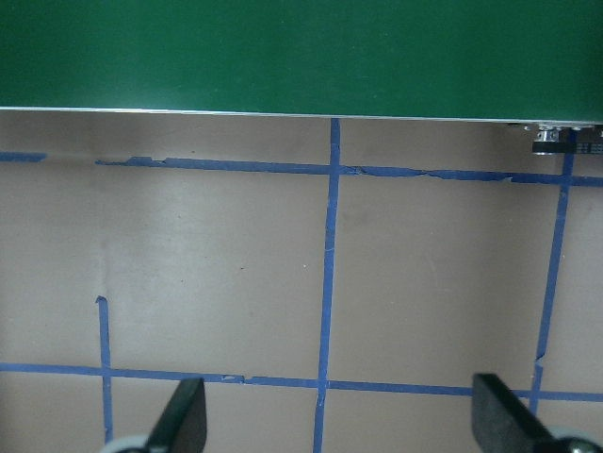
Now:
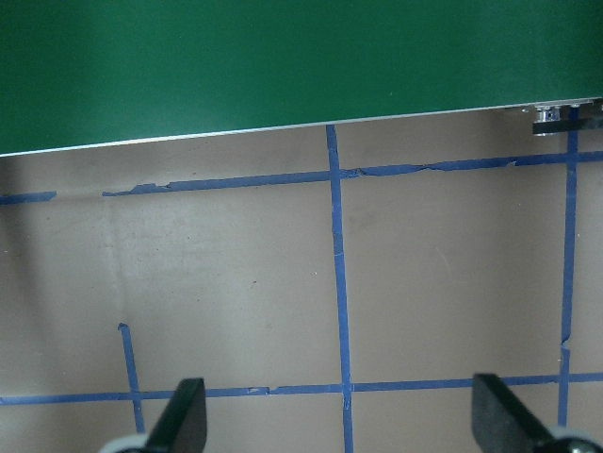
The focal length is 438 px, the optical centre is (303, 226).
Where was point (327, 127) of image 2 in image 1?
[332, 121]
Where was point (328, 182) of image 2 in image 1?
[327, 176]
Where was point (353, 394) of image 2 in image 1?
[328, 390]
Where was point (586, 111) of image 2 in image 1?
[586, 136]
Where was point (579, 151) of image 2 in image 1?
[573, 174]
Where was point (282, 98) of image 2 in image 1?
[294, 85]
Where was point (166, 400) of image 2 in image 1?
[136, 380]
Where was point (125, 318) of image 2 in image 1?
[105, 291]
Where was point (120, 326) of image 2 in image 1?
[98, 299]
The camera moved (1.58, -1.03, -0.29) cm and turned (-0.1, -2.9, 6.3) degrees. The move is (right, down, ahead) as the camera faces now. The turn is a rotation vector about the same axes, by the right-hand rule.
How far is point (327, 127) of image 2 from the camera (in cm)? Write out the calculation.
In image 1: (332, 121)
Lens distortion: small
Corrected for the turn = (332, 121) rotated by (0.1, 2.9, -6.3) degrees = (343, 116)
Shift in x = 343 − 327 = 16 px
Pixels from centre = 343 − 303 = 40 px
Depth = (focal length × move right − pixels from centre × move ahead) ÷ shift = (438 × 1.58 − 40 × (-0.29)) ÷ 16 = (692.04 − (-11.6)) ÷ 16 = 703.64 ÷ 16 = 44.0 cm
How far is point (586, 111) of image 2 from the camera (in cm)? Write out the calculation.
In image 1: (586, 136)
Lens distortion: small
Corrected for the turn = (586, 136) rotated by (0.1, 2.9, -6.3) degrees = (606, 99)
Shift in x = 606 − 586 = 20 px
Pixels from centre = 606 − 303 = 303 px
Depth = (focal length × move right − pixels from centre × move ahead) ÷ shift = (438 × 1.58 − 303 × (-0.29)) ÷ 20 = (692.04 − (-87.87)) ÷ 20 = 779.91 ÷ 20 = 39.0 cm
